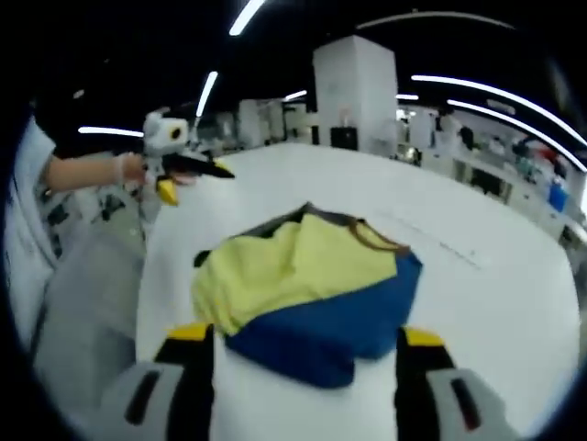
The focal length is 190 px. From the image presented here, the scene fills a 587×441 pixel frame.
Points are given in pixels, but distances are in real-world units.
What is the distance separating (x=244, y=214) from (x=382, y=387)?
46.1cm

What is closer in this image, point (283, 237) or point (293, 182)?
point (283, 237)

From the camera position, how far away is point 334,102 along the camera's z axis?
7.892 ft

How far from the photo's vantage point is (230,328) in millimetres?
192

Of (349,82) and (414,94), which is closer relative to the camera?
(349,82)

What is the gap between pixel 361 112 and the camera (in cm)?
215.1

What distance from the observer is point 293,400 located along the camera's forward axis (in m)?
0.140

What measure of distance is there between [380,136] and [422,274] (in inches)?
104.75

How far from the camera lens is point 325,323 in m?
0.174

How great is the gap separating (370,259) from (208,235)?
0.346 m

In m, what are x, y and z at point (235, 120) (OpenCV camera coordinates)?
(-1.918, -3.334, 4.588)

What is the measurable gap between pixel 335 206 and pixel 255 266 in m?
0.296

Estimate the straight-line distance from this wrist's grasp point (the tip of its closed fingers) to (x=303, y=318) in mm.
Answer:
60

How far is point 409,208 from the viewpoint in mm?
458

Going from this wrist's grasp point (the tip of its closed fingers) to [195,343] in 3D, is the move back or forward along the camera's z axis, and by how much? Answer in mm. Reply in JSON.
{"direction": "back", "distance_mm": 51}

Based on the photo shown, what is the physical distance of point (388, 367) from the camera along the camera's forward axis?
0.157 meters

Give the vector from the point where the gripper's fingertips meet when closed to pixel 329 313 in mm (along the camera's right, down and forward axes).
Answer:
(18, 26, 62)

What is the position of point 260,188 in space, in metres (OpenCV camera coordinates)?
(-0.141, -0.165, 0.640)

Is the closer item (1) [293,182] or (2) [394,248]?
(2) [394,248]

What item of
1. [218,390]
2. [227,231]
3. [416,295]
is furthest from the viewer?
[227,231]

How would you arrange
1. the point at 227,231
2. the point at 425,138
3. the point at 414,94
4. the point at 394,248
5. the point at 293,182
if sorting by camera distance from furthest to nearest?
the point at 414,94
the point at 425,138
the point at 293,182
the point at 227,231
the point at 394,248

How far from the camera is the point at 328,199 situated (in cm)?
51.9

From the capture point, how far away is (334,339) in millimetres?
159

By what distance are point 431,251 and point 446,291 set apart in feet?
0.335

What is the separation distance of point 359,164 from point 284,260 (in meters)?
0.748

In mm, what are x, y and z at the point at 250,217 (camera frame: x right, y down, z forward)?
(-126, -48, 465)

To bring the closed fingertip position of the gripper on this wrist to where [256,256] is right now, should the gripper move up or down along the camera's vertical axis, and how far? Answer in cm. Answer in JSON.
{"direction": "up", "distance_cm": 2.6}
